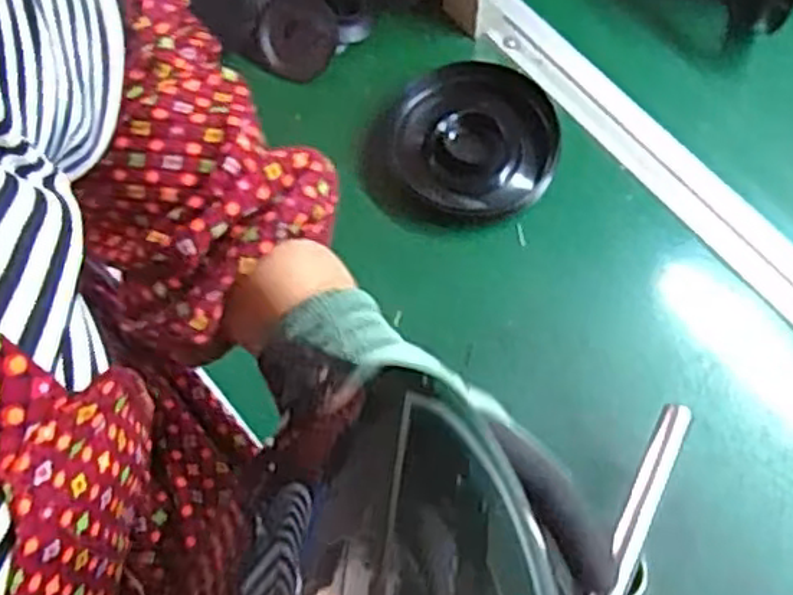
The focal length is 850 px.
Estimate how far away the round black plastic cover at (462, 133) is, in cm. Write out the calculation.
Edges: (385, 141), (561, 141)
Real size ~ 12.6 cm
Size in the image = 561 - 385 = 176 px
Depth = focal length * real size / size in the image = 850 * 12.6 / 176 = 60.9 cm
